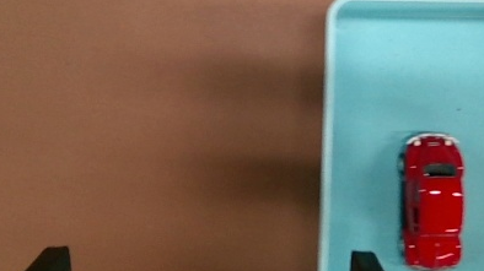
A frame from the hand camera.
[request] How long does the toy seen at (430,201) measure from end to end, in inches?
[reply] About 4.2 inches.
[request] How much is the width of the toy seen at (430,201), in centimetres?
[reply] 4.7 centimetres, roughly.
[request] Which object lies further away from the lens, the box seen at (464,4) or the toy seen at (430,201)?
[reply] The toy sits farther back.
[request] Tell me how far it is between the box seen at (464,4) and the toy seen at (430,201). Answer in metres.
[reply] My estimate is 0.150 metres.
